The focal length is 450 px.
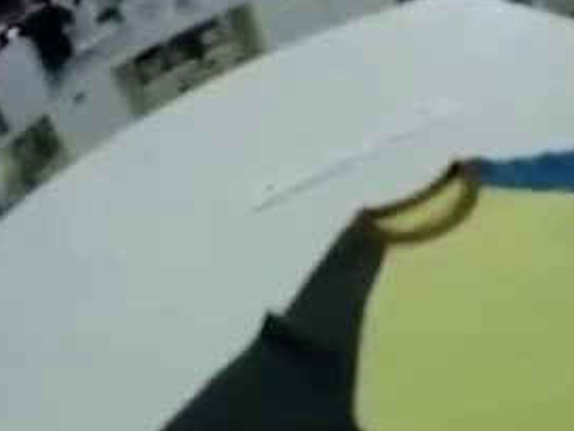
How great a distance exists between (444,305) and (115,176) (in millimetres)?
692

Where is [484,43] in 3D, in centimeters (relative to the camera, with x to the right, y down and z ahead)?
(34.5, -33.8, 74.4)

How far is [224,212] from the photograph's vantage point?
57.0 centimetres

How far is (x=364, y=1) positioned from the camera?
2305 mm

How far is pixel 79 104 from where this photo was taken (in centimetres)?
212.9

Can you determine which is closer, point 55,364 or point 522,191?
point 522,191

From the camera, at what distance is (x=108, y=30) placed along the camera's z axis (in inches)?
182.99

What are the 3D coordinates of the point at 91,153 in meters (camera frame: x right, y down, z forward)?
(-0.480, -0.161, 1.011)

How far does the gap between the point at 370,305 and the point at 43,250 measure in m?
0.64

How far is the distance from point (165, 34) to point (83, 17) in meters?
3.99

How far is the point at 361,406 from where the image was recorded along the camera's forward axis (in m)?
0.30

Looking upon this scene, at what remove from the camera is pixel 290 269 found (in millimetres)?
444

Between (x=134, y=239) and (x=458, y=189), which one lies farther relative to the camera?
(x=134, y=239)

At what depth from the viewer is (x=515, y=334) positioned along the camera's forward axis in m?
0.29

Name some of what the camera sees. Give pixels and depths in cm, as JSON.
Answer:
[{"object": "white table", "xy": [144, 237], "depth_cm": 60.6}, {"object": "garment", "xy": [566, 385], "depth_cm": 24.6}]

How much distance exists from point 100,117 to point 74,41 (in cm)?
349.7

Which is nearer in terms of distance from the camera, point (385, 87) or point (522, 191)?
point (522, 191)

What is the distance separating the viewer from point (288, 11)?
2244mm
